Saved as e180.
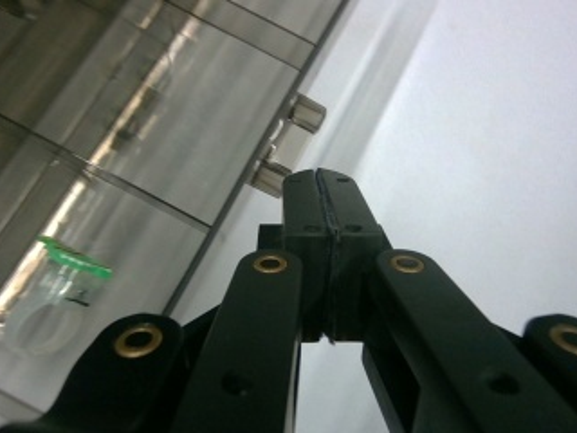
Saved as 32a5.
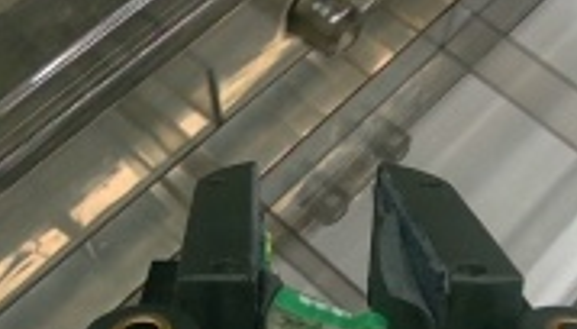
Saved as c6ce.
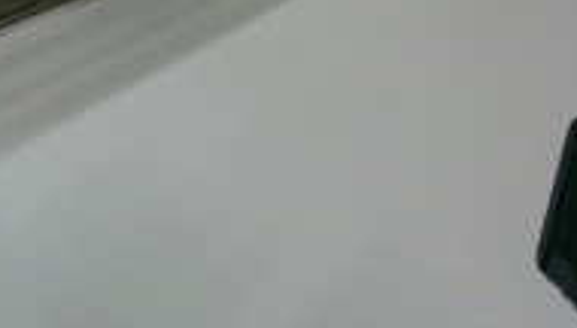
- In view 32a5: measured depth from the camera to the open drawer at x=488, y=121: 225 mm
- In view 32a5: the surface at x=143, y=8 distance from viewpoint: 111 mm
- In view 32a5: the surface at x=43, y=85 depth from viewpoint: 105 mm
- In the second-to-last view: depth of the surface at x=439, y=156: 219 mm
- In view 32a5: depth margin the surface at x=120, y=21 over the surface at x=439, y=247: 24 mm
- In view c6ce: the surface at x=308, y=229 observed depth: 173 mm
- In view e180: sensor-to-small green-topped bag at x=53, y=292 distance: 159 mm
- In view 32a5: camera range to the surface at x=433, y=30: 191 mm
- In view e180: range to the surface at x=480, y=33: 199 mm
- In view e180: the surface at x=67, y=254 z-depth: 162 mm
